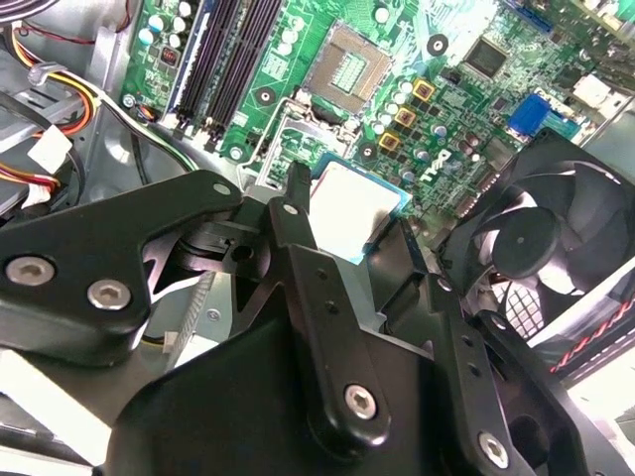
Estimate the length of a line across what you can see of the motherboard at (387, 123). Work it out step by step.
Actual span ≈ 24.9 cm
Opposite edges: (160, 123), (603, 123)
Span in the image = 603 - 160 = 443 px
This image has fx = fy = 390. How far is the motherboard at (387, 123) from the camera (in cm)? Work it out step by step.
Depth = focal length * actual span / span in the image = 390 * 24.9 / 443 = 21.9 cm
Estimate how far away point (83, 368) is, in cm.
6.4
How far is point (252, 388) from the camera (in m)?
0.065
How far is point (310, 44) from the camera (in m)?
0.226
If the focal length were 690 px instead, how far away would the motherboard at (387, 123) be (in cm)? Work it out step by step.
Depth = focal length * actual span / span in the image = 690 * 24.9 / 443 = 38.8 cm
